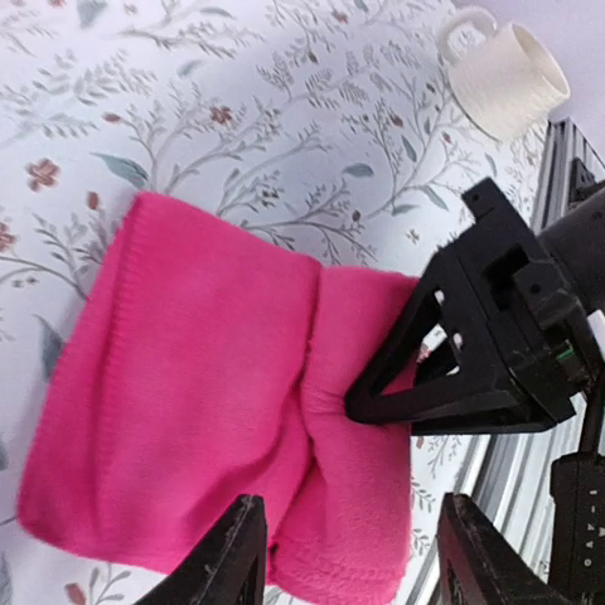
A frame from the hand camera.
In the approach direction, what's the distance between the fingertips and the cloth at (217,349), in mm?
80mm
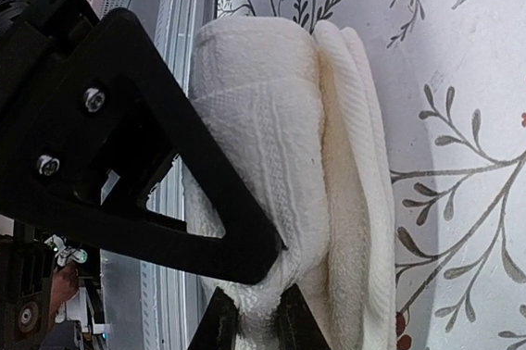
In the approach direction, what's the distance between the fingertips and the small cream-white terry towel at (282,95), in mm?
21mm
